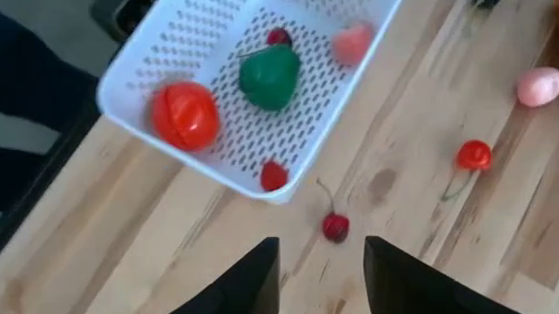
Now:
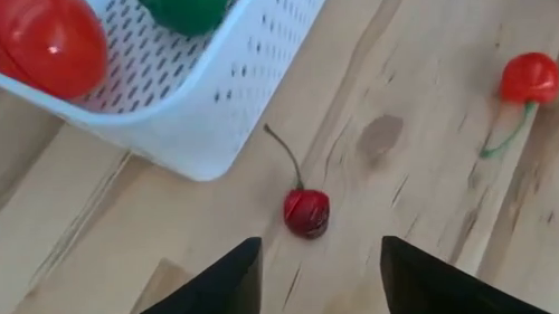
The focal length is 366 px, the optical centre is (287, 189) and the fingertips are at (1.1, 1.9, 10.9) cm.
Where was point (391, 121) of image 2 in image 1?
[390, 173]
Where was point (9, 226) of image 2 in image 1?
[156, 223]
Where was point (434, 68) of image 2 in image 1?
[419, 140]
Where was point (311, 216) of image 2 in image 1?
[339, 230]
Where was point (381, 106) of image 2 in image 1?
[384, 163]
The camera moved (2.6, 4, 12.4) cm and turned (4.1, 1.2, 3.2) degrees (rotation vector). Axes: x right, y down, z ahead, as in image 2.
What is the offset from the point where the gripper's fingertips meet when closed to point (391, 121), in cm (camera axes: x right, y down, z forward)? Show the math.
Same point in image 1: (390, 173)
Lens distortion: small
Corrected for the turn = (390, 173) rotated by (-4.1, -1.2, -3.2) degrees = (381, 194)
Shift in y = 194 − 121 = 73 px
Pixels from centre = 194 − 189 = 5 px
Depth = (focal length × move down − pixels from centre × move ahead) ÷ shift = (366 × 4 − 5 × 12.4) ÷ 73 = (1464 − 62) ÷ 73 = 1402 ÷ 73 = 19.2 cm
Right of the camera = (x − centre x) × depth ÷ focal length = (391 − 287) × 19.2 ÷ 366 = 5.5 cm
Down from the camera = (y − centre y) × depth ÷ focal length = (121 − 189) × 19.2 ÷ 366 = -3.6 cm
From the fingertips = (right, down, depth) − fingertips = (5.5, -3.6, 19.2) − (1.1, 1.9, 10.9) = (4.4, -5.5, 8.3) cm
Would closing now pinch that exact spot? no
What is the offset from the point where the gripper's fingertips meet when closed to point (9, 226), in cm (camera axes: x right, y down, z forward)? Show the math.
Same point in image 1: (156, 223)
Lens distortion: small
Corrected for the turn = (156, 223) rotated by (-4.1, -1.2, -3.2) degrees = (149, 258)
Shift in x = 149 − 9 = 140 px
Pixels from centre = 149 − 287 = -138 px
Depth = (focal length × move right − pixels from centre × move ahead) ÷ shift = (366 × 2.6 − (-138) × 12.4) ÷ 140 = (951.6 − (-1711.2)) ÷ 140 = 2662.8 ÷ 140 = 19.0 cm
Right of the camera ≈ -14.7 cm
Down from the camera ≈ 1.9 cm
From the fingertips = (right, down, depth) − fingertips = (-14.7, 1.9, 19.0) − (1.1, 1.9, 10.9) = (-15.8, 0.0, 8.1) cm
Would closing now pinch that exact spot? no
